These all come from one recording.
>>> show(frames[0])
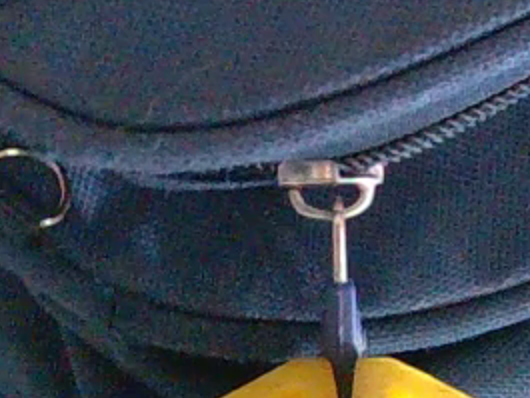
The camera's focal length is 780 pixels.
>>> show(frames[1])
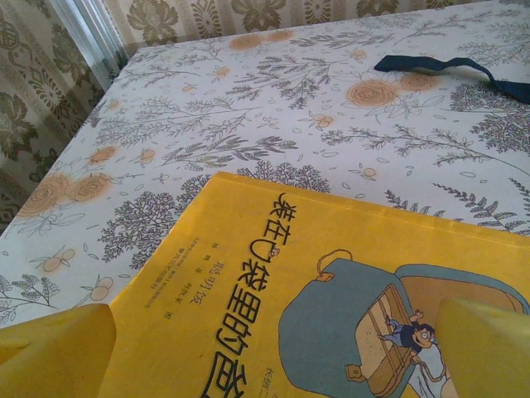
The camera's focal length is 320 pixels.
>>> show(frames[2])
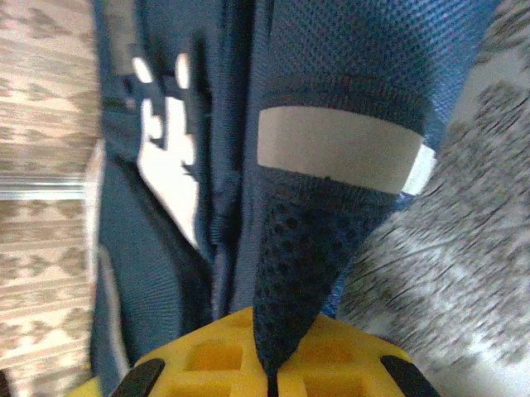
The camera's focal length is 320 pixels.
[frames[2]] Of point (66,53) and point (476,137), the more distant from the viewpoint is point (66,53).
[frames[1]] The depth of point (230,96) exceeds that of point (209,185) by 4 inches.
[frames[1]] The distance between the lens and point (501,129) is 9 inches.
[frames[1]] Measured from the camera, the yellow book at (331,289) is 6 inches away.
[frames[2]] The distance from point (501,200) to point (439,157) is 1 inch.
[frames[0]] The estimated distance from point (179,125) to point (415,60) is 1 inch.
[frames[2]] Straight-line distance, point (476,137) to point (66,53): 19 inches.
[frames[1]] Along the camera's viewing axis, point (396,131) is 9 inches out.
